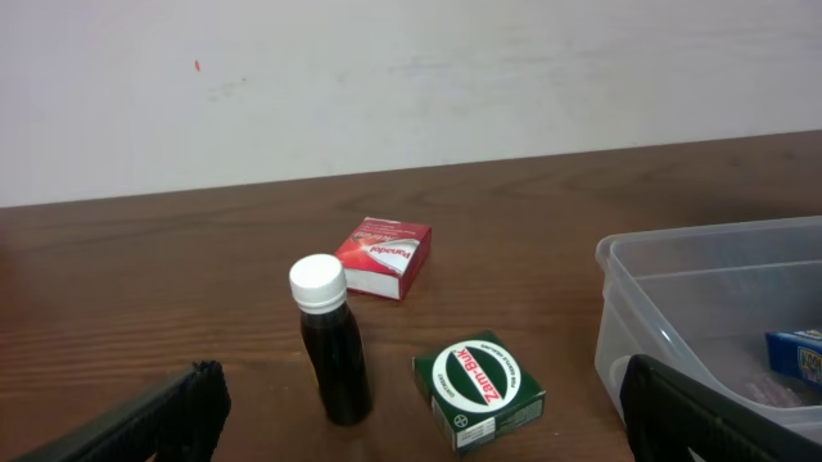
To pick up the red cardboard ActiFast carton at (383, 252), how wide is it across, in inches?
about 2.9 in
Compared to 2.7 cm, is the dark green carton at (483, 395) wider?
yes
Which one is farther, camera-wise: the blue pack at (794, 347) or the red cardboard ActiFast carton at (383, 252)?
the red cardboard ActiFast carton
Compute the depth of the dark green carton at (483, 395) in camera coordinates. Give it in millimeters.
about 250 mm
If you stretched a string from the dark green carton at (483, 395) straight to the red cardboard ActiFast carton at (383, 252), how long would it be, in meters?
about 0.164 m
